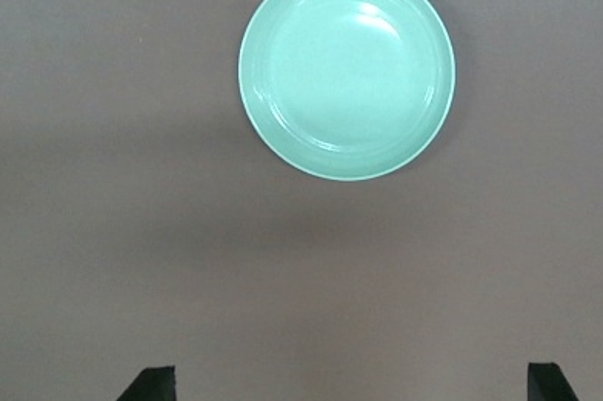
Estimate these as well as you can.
how far in front of the tool tip is the green plate at (348,65), along the approach
Roughly is fine. 0.41 m.
Please tell me if, in the camera image, the end effector must shift up or down to be aimed at the green plate at (348,65). Up.
